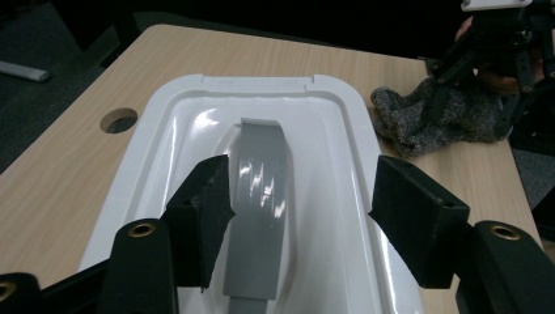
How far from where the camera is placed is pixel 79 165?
342 millimetres

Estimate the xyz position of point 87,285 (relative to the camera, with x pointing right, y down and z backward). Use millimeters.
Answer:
(-43, 29, -63)

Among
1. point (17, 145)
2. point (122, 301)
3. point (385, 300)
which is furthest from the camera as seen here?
point (17, 145)

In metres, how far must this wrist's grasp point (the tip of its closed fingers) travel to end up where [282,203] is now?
0.022

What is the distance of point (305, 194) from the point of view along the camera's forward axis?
17.0cm

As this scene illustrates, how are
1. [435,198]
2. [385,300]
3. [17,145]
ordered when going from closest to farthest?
[435,198], [385,300], [17,145]

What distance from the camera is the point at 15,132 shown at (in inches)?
50.15

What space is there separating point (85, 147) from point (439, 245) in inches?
16.05

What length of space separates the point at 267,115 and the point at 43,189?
289mm

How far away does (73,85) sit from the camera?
1471 mm

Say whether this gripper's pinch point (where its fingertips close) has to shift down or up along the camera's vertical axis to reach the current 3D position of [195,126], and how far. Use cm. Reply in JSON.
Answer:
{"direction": "up", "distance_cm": 3.0}

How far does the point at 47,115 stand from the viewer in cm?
134.1

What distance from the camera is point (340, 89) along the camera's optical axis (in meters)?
0.225

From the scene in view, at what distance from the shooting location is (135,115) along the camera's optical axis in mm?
404

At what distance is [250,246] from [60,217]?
0.929ft

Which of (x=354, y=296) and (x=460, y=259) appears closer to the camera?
(x=460, y=259)

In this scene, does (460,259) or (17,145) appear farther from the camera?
(17,145)

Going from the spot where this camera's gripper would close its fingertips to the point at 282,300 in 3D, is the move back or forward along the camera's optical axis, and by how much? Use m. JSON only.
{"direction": "forward", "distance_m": 0.024}

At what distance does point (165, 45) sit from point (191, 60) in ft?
0.238

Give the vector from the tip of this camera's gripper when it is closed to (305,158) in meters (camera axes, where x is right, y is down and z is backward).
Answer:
(0.009, -0.006, -0.074)

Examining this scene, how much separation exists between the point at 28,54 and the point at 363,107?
2.151m

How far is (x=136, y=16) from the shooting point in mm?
1741

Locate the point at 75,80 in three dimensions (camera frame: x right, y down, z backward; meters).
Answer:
(-1.073, -0.408, -1.495)

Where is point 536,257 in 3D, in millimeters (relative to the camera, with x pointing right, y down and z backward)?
(53, 20, -57)

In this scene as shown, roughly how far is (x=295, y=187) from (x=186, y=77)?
0.442ft

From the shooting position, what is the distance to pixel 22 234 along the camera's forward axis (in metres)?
0.290

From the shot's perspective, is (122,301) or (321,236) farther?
(321,236)
